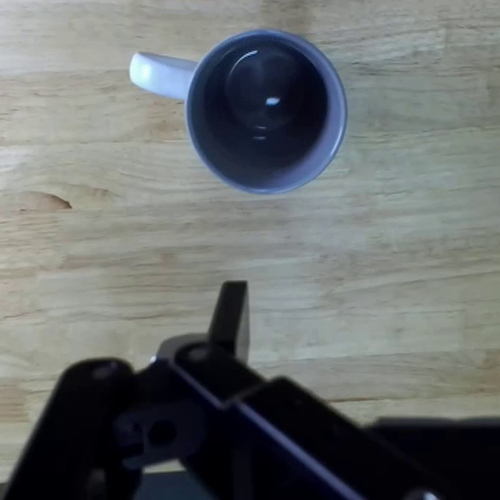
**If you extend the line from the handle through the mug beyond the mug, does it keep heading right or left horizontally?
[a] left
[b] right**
b

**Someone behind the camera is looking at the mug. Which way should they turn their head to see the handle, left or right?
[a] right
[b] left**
b

